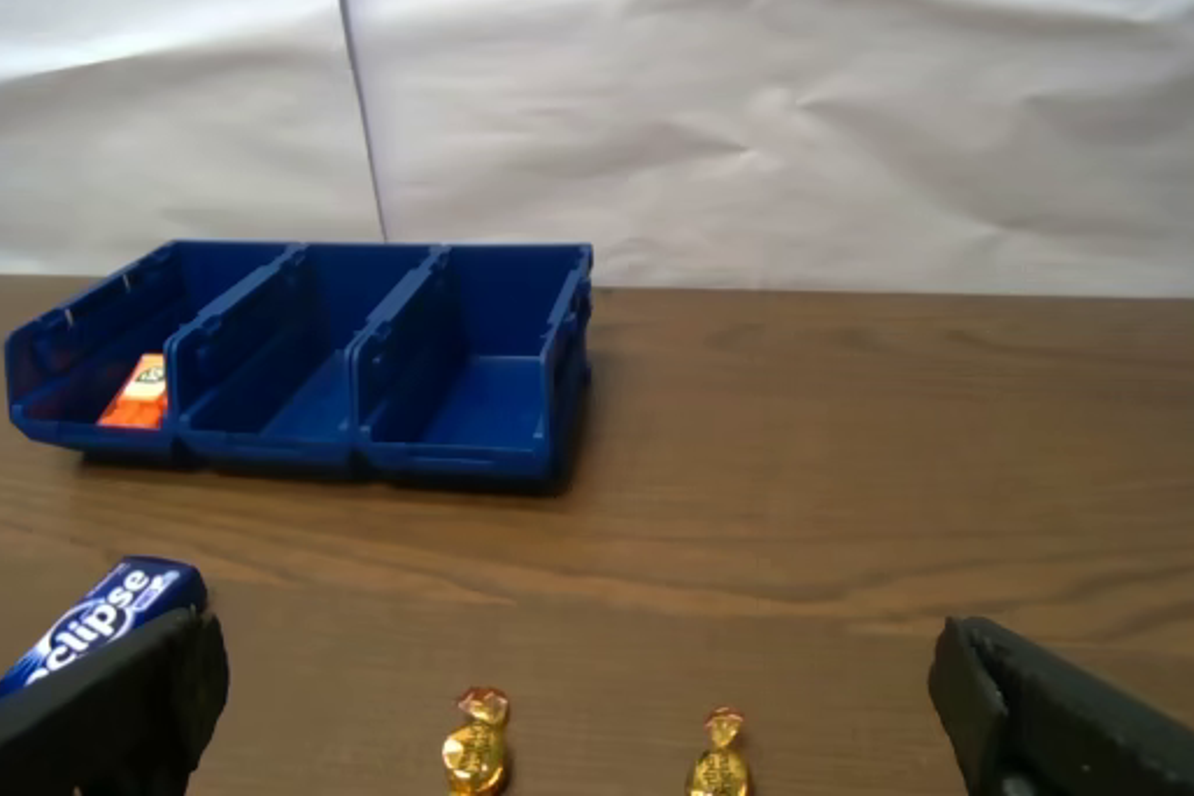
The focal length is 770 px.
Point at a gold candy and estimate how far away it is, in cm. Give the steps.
Position in the image: (475, 750)
Endpoints: (445, 741), (503, 741)
Apparent span = 503 - 445 = 58 px
Actual span ~ 2.0 cm
Distance = focal length * actual span / apparent span = 770 * 2.0 / 58 = 26.6 cm
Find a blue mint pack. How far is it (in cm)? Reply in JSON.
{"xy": [154, 585], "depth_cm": 31.4}
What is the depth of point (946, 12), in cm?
47.9
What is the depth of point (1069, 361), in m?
0.479
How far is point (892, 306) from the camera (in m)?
0.563
